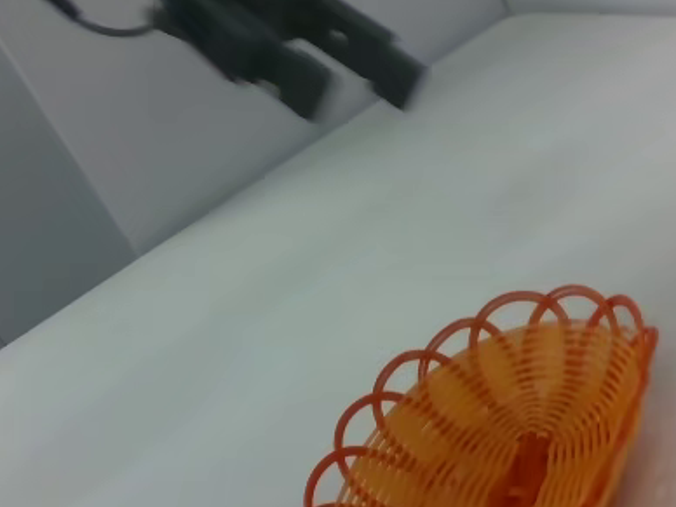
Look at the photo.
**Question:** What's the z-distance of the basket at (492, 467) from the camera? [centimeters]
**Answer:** 44.3 cm

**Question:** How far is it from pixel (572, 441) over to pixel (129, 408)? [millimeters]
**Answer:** 341 mm

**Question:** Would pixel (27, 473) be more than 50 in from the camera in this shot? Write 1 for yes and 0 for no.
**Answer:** 0

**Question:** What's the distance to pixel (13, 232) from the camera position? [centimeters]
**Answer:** 119.4 cm

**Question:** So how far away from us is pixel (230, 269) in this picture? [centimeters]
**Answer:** 79.9 cm

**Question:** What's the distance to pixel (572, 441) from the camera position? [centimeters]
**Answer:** 42.9 cm

